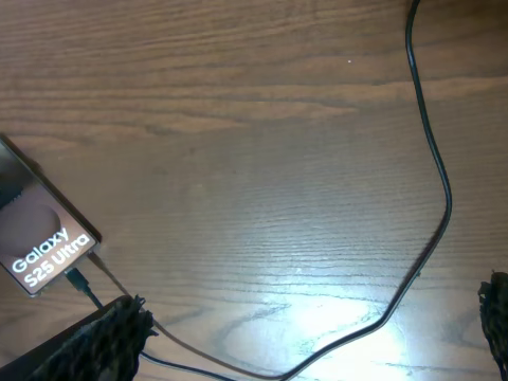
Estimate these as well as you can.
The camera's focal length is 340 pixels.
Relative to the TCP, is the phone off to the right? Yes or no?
no
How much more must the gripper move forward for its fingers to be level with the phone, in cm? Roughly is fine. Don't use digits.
twenty-four centimetres
